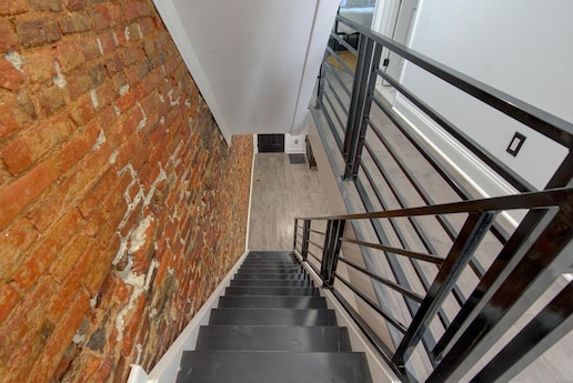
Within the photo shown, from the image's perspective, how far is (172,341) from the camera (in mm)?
1180

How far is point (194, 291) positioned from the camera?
1575 mm

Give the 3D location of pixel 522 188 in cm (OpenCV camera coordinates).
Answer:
(60, -1, 77)

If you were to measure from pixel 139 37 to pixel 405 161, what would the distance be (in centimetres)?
237

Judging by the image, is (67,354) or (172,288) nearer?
(67,354)

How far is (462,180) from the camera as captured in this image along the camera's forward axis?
2474mm

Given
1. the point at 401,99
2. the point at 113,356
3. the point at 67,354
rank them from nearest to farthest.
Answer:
the point at 67,354 < the point at 113,356 < the point at 401,99

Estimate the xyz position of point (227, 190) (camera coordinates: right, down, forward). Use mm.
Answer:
(-623, -6, 2802)

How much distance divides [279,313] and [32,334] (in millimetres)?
1487

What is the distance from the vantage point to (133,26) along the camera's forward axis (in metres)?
0.98

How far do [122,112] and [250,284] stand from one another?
7.09 feet

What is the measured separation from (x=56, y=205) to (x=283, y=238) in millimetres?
4135

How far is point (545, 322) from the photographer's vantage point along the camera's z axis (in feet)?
1.75

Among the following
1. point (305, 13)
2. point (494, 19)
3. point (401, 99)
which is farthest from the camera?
point (401, 99)

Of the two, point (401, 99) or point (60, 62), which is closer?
point (60, 62)

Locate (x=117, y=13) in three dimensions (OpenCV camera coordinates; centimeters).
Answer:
(-55, -57, 87)

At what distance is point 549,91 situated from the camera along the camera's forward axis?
1.85 m

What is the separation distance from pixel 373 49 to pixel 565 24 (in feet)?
3.67

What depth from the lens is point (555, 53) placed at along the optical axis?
1.81 meters

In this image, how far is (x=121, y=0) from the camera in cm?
91

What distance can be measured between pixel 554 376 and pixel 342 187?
1.41 m

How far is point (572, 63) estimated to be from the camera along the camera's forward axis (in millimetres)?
1713
